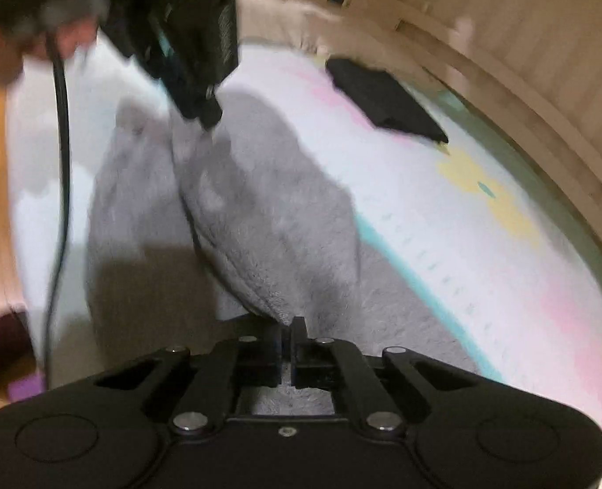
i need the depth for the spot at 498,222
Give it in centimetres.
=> About 50 cm
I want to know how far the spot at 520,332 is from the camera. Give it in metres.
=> About 0.31 m
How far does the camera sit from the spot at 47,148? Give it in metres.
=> About 0.20 m
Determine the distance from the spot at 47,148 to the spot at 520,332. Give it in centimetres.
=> About 51 cm
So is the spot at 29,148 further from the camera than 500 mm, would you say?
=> No
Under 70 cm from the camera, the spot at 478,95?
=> No
